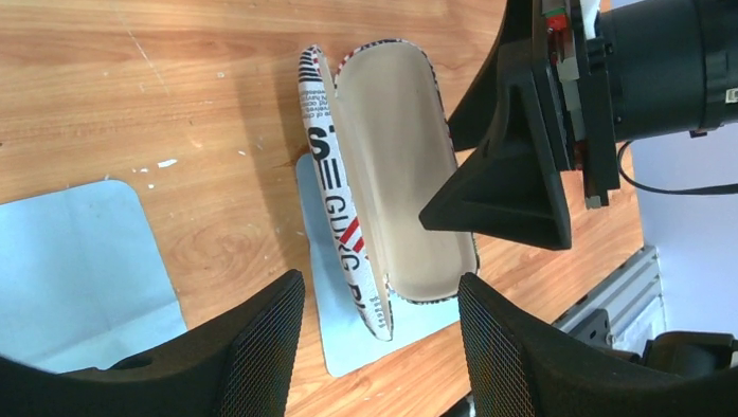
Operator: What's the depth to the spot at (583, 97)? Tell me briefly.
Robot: It's 16.9 centimetres away.
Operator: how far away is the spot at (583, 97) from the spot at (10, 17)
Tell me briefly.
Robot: Straight line: 22.2 centimetres.
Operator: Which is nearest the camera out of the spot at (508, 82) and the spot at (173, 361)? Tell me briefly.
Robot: Closer: the spot at (173, 361)
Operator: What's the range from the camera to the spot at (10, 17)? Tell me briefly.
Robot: It's about 18.2 centimetres away.
